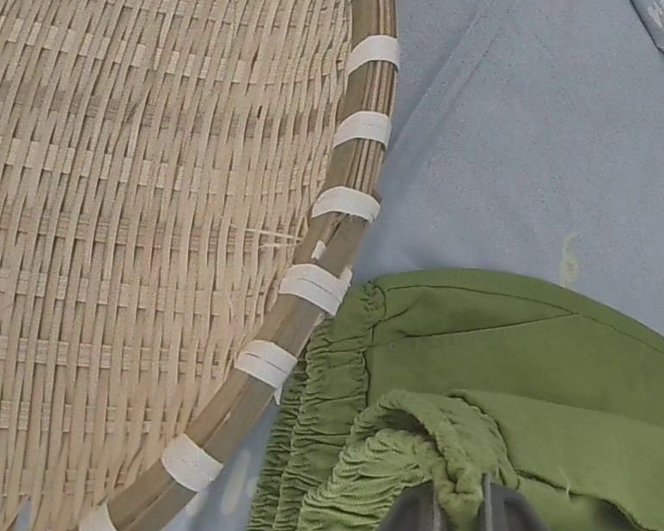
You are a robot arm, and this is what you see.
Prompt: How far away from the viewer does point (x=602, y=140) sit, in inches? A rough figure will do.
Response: It's 12 in away.

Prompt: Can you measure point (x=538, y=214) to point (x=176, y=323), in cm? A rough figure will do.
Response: 21 cm

